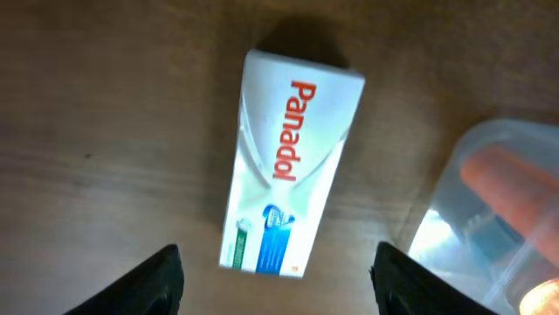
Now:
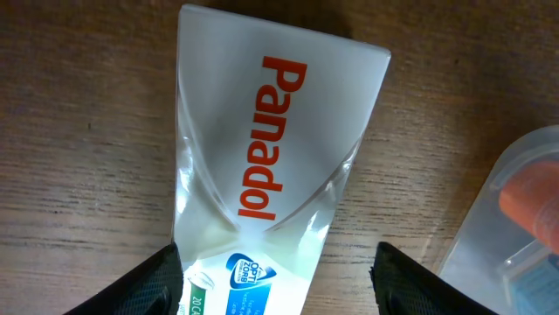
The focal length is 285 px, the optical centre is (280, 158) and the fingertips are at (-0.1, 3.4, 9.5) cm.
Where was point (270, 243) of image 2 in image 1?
[291, 197]
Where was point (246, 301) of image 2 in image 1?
[274, 241]
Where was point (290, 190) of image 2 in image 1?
[305, 160]
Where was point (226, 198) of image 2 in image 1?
[265, 166]
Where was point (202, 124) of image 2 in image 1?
[254, 119]
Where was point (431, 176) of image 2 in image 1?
[411, 154]
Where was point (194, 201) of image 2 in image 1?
[245, 168]
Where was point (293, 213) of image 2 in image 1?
[307, 176]
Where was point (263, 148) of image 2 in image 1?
[289, 134]
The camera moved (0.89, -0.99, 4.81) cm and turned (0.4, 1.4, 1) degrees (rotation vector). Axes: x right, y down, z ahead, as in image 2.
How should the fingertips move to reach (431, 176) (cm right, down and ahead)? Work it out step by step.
Match in image 1: (411, 154)
Lens distortion: small
Without the rotation = (411, 154) rotated by (-0.4, -1.4, -1) degrees = (403, 154)
Shift in x = 403 - 431 = -28 px
Pixels from centre = 403 - 280 = 123 px
Depth = (focal length × move right - pixels from centre × move ahead) / shift = (285 × 0.89 - 123 × 4.81) / (-28) = (253.65 - 591.63) / (-28) = -337.98 / (-28) = 12.1 cm
Right of the camera = (x - centre x) × depth / focal length = (431 - 280) × 12.1 / 285 = 6.4 cm
Down from the camera = (y - centre y) × depth / focal length = (176 - 158) × 12.1 / 285 = 0.8 cm
Offset = (right, down, depth) - fingertips = (6.4, 0.8, 12.1) - (-0.1, 3.4, 9.5) = (6.5, -2.6, 2.6) cm
Between the fingers? no
